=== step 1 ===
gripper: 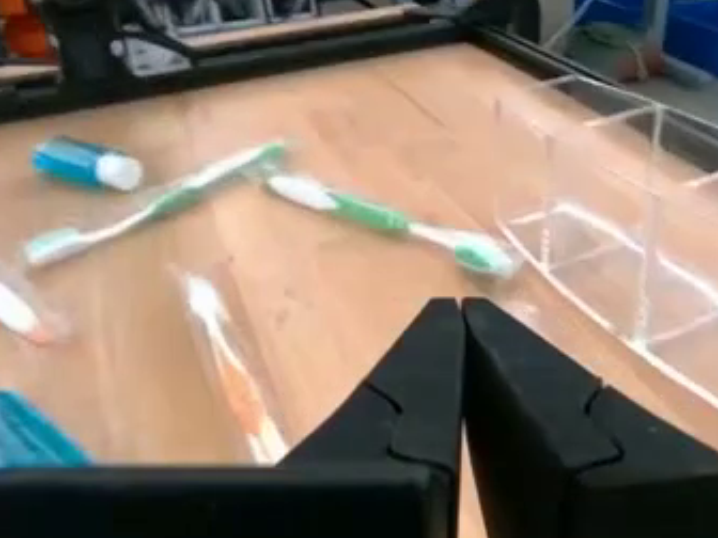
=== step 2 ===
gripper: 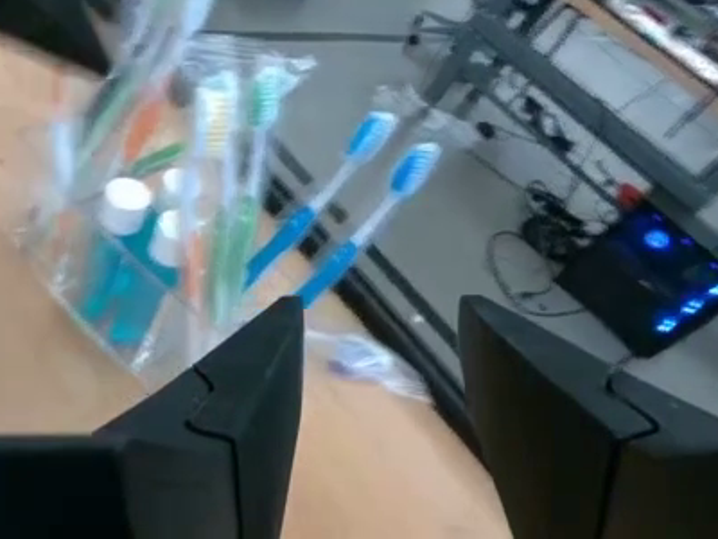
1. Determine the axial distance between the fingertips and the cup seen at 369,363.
Approximately 0.253 metres
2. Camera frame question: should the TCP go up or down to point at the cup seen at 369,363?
Down
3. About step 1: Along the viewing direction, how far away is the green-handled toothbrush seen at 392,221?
Approximately 0.398 metres
